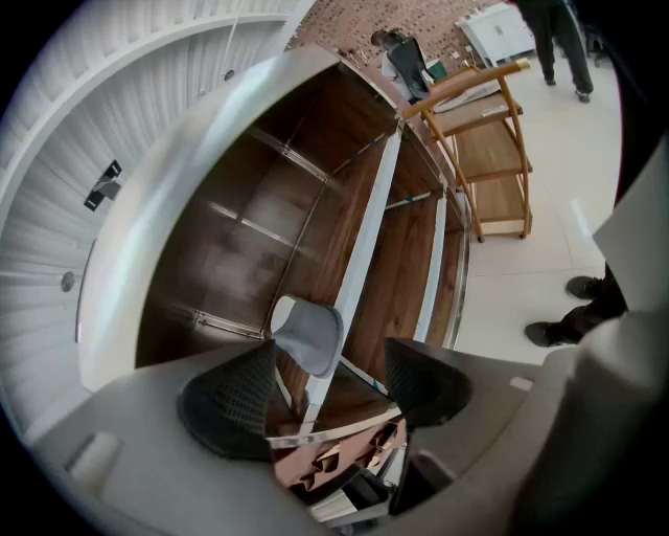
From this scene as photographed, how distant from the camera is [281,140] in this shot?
0.51 m

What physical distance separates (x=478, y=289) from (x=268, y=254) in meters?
0.98

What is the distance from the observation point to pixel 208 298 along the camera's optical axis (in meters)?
0.42

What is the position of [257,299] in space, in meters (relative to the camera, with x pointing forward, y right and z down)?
(0.515, -0.274, 0.118)

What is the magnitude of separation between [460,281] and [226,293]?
0.92m

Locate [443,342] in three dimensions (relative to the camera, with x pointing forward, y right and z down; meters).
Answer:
(0.546, 0.451, 0.319)

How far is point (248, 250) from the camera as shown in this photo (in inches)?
19.60

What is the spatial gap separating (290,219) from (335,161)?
28.9 centimetres

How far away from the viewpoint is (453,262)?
649 mm

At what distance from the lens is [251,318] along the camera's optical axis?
1.632 feet

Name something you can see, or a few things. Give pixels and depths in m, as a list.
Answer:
- grey slipper (309,334): 0.214 m
- wood-lined shelf (404,263): 0.524 m

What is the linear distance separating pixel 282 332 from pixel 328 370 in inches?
3.10

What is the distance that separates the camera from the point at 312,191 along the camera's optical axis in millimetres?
626

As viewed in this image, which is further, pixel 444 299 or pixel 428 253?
pixel 444 299

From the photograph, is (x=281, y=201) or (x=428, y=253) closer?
(x=428, y=253)

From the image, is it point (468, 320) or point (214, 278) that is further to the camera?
point (468, 320)

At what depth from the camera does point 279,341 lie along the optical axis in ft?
0.64

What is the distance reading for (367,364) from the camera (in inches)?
18.63
